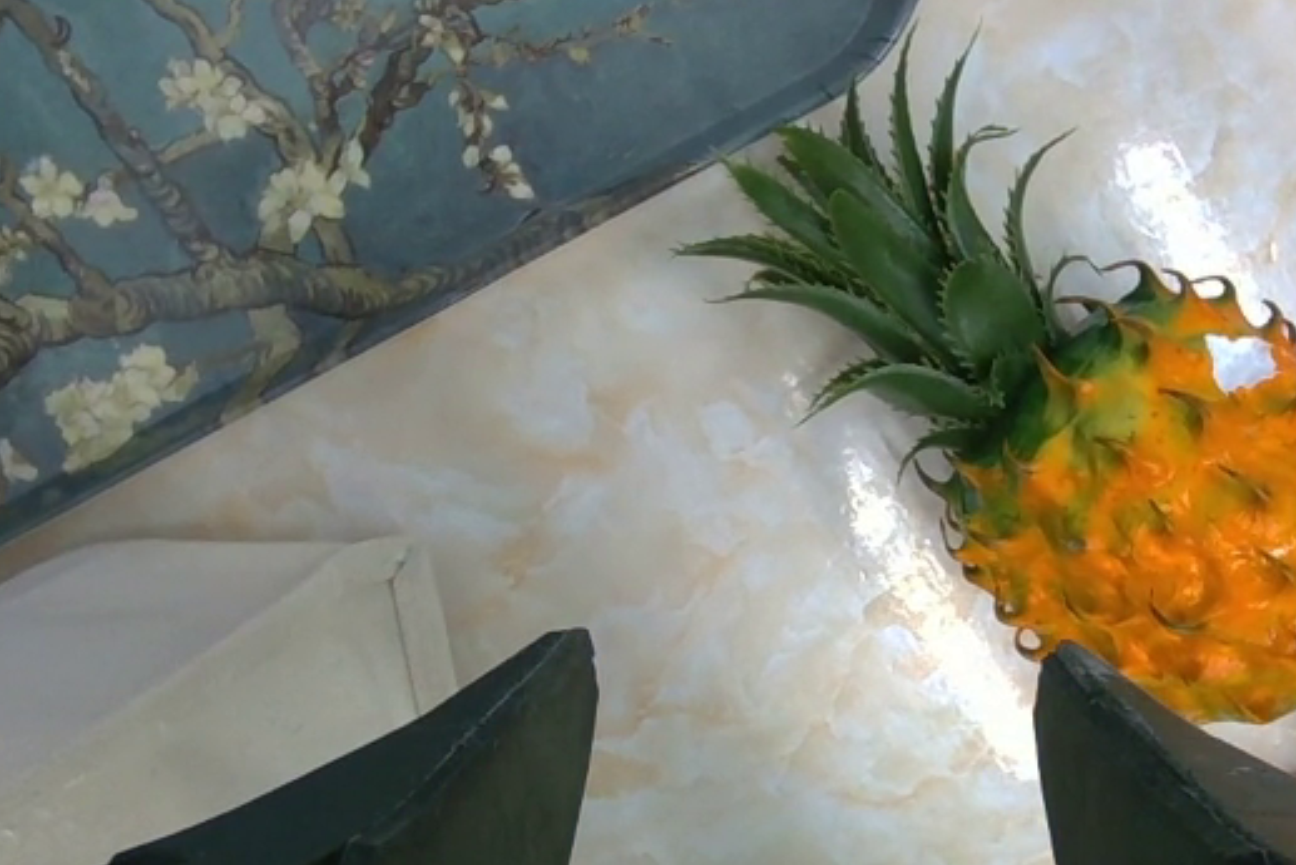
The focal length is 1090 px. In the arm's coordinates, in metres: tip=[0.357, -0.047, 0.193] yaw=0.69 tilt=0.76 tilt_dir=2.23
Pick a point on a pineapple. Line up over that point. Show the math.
Pineapple: at (1154, 467)
Where the gripper would land: (788, 531)
Gap right in the image ≈ 0.078 m
Gap up in the image ≈ 0.024 m
Image right, in the arm's axes = (cos(yaw), sin(yaw)) = (cos(0.69), sin(0.69)) = (0.771, 0.637)
Image up, in the arm's axes = (-sin(yaw), cos(yaw)) = (-0.637, 0.771)
Move = gap right × image right + gap up × image up = 0.078 × (0.771, 0.637) + 0.024 × (-0.637, 0.771) = (0.045, 0.068) m
Goal = tip + move = (0.357, -0.047) + (0.045, 0.068) = (0.402, 0.021) m
Distance to move = √(0.045² + 0.068²) = 0.082 m
Lined up before moving (within 0.02 m)? 0.082 ≥ 0.02, so no
